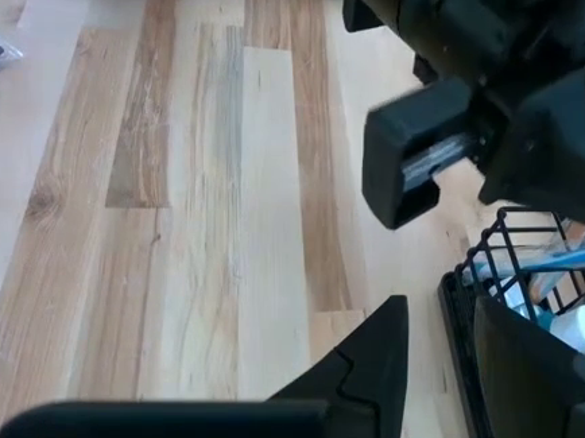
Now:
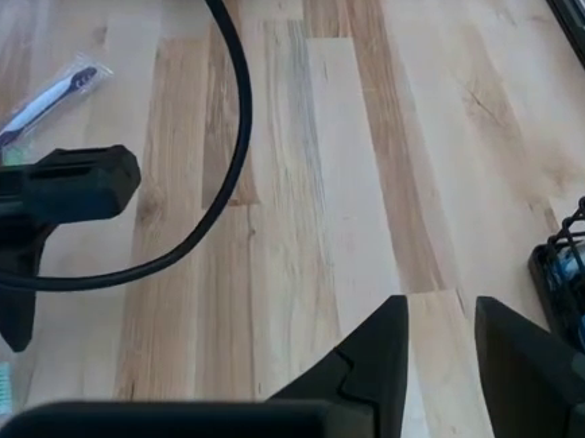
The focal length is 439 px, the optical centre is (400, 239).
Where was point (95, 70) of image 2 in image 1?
[1, 50]
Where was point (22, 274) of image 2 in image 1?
out of view
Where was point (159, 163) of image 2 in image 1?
[63, 156]
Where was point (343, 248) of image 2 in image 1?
[252, 260]
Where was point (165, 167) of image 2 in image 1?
[69, 161]
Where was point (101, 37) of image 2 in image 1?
[16, 16]
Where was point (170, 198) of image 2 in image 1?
[70, 193]
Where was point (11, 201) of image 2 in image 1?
moved
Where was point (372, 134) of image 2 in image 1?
[299, 148]
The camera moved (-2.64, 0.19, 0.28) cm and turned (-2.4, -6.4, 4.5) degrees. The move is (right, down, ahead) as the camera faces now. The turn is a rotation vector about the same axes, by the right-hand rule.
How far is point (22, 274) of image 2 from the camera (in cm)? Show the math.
Same point in image 1: out of view, so can't triangulate
Depth ≈ 20.8 cm
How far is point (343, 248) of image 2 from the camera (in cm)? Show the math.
Same point in image 1: (252, 260)
Lens distortion: small
Without the rotation = (252, 260) rotated by (2.4, 6.4, -4.5) degrees = (306, 251)
Disparity in x = 306 - 343 = -37 px
Pixels from centre = 306 - 400 = -94 px
Depth = (focal length * move right - pixels from centre * move ahead) / disparity = (439 * (-2.64) - (-94) * 0.28) / (-37) = (-1158.96 - (-26.32)) / (-37) = -1132.64 / (-37) = 30.6 cm
